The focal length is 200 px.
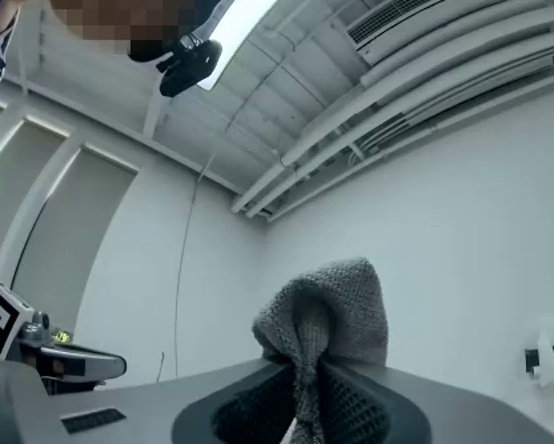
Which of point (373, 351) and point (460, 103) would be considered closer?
point (373, 351)

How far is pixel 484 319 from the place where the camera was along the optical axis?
571 millimetres

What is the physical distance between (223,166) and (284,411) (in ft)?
8.67

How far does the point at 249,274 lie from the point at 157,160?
1.72 metres

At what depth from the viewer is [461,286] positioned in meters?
0.73

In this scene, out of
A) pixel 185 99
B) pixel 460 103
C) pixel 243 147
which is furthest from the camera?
pixel 243 147

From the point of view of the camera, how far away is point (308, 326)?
0.299 ft

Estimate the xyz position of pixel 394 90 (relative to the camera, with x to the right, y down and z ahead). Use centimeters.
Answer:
(79.4, -97.7, 119.3)

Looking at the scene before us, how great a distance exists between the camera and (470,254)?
0.76 m

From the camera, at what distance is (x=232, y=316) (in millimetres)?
2031

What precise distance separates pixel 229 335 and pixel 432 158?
2442mm

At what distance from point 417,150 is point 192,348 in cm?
263.5

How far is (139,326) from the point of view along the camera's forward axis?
1.50 m

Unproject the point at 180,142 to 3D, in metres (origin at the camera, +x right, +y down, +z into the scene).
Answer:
(-1.136, -0.948, 2.282)

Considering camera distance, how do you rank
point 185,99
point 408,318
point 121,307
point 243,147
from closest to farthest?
point 408,318
point 121,307
point 185,99
point 243,147

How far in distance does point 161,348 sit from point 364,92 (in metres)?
2.61

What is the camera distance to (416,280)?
952 mm

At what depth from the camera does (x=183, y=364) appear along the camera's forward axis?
60.75 inches

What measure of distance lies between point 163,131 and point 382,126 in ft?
7.45

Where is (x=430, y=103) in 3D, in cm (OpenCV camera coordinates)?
(109.2, -93.5, 116.6)

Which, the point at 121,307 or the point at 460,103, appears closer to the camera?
the point at 460,103

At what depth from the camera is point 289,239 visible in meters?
2.22

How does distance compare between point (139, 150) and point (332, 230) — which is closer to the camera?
point (332, 230)
